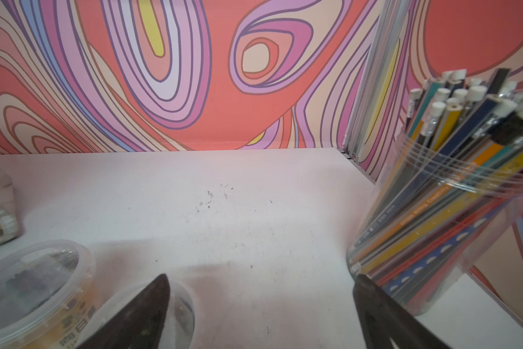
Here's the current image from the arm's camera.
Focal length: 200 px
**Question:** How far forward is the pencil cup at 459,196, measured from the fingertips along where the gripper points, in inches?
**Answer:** 1.9in

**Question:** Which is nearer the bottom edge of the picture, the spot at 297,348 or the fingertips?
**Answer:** the spot at 297,348

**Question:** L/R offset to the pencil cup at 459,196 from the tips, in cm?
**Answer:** 13.2cm to the right

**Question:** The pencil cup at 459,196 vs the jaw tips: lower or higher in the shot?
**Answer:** higher

